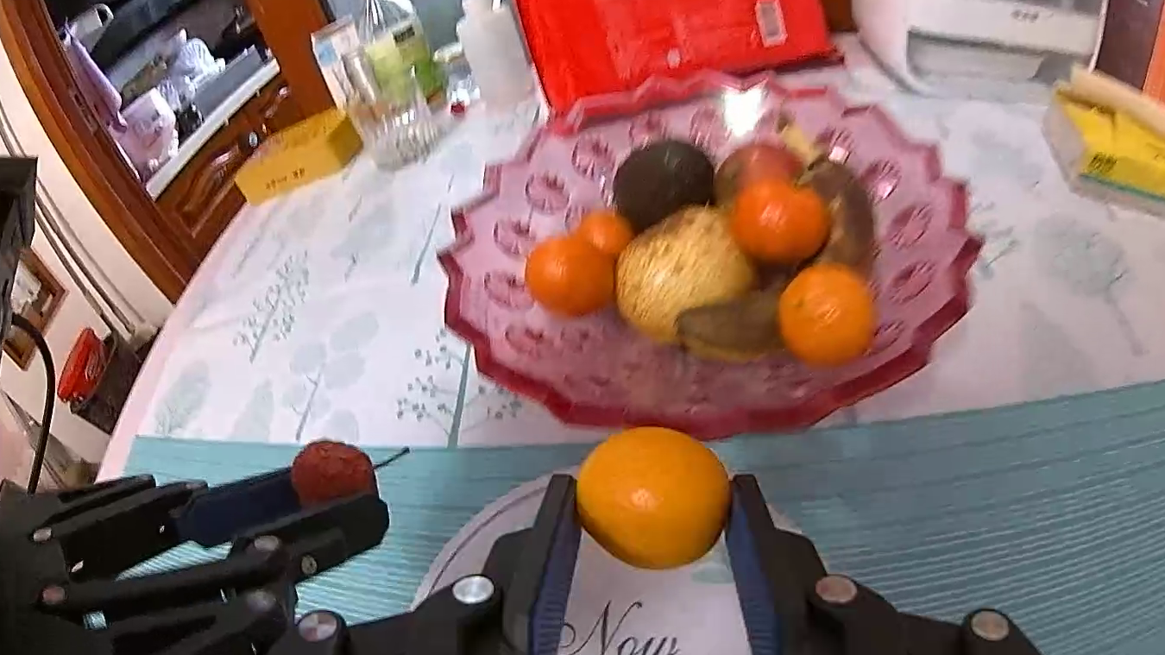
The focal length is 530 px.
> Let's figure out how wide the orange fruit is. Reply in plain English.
roughly 0.033 m
